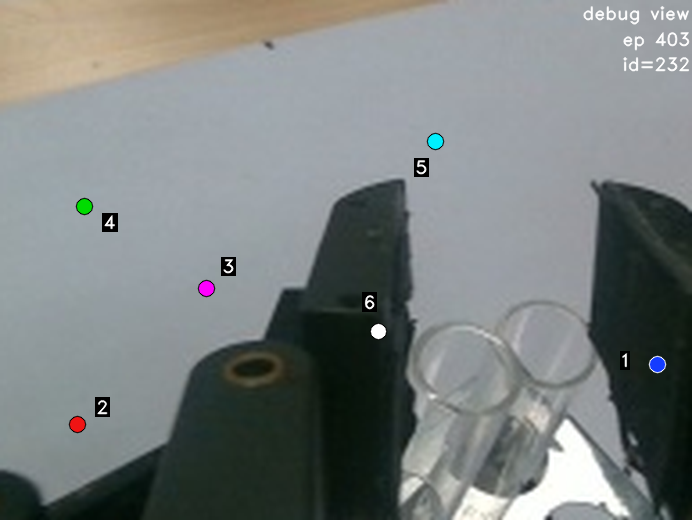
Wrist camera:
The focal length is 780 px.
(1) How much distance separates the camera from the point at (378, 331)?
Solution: About 7.9 cm.
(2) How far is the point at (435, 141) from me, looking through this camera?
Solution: About 31.3 cm.
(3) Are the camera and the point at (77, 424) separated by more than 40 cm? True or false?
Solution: False.
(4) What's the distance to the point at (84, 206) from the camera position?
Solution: About 26.8 cm.
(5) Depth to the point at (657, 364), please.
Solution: About 8.5 cm.
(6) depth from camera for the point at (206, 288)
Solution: About 25.1 cm.
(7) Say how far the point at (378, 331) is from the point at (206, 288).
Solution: About 17.8 cm.
